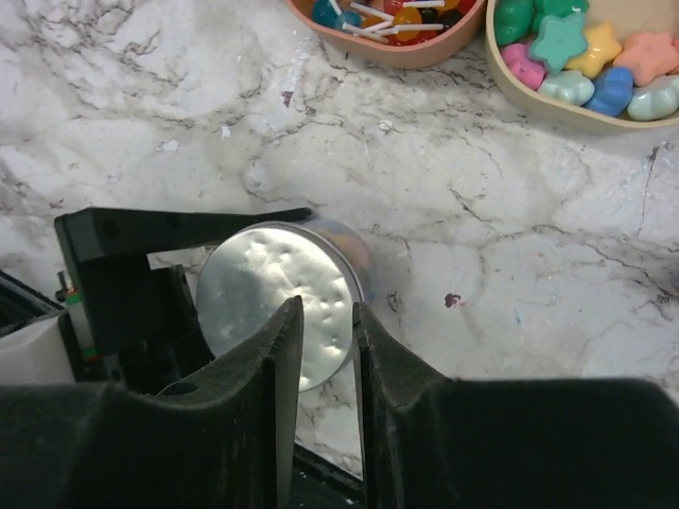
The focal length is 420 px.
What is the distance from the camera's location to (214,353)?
21.0cm

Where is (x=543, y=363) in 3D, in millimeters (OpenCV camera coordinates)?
(112, 59, 231)

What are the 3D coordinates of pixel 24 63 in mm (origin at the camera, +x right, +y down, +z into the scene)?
(-226, -138, 293)

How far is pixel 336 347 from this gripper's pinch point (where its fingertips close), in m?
0.048

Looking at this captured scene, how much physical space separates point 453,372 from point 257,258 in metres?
0.136

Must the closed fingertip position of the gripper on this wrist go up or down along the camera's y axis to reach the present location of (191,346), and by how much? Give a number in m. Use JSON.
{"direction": "down", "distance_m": 0.030}

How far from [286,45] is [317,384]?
0.189 metres

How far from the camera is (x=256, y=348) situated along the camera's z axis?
0.323 ft

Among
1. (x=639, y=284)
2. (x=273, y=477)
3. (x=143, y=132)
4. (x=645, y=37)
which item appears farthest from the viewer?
(x=143, y=132)

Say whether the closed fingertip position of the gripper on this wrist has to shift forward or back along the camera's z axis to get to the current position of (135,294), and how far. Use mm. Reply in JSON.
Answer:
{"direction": "forward", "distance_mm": 45}

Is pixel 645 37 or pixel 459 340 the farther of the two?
pixel 459 340

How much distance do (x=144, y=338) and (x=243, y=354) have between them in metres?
0.122

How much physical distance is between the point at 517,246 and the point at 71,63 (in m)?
0.314

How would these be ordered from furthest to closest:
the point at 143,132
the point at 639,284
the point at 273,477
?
the point at 143,132
the point at 639,284
the point at 273,477

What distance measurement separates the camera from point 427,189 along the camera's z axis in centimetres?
23.2

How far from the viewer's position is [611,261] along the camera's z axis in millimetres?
213

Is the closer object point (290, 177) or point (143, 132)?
point (290, 177)

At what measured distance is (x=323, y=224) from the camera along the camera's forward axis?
0.249m

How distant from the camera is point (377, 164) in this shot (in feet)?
0.779

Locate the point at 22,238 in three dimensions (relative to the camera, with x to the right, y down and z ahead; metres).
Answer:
(-0.252, -0.015, 0.323)

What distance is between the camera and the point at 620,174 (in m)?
0.205

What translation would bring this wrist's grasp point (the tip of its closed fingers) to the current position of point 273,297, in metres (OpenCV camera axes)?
(-0.027, -0.001, 0.047)

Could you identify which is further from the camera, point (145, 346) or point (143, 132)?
point (143, 132)

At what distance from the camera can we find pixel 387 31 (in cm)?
19.2

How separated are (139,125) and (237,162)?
3.02 inches

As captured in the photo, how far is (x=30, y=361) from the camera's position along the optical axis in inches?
5.92

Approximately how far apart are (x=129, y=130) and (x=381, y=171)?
0.573ft
